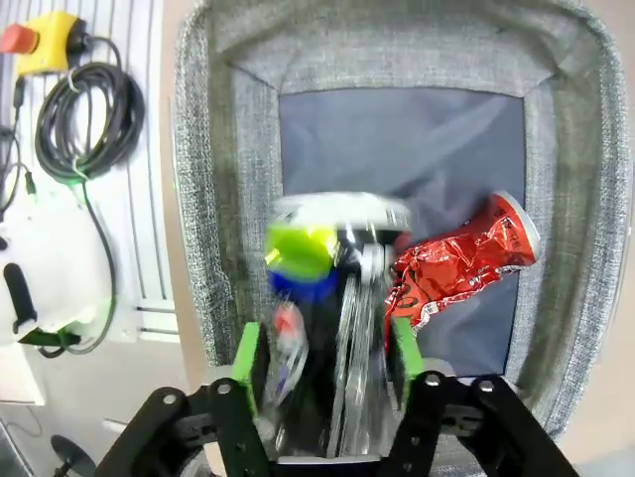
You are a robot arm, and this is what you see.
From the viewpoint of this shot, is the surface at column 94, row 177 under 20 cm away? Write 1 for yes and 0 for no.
0

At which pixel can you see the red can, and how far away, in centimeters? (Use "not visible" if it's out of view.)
column 467, row 263, 18.5 cm

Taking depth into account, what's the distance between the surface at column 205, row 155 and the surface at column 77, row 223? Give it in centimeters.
31.2 cm

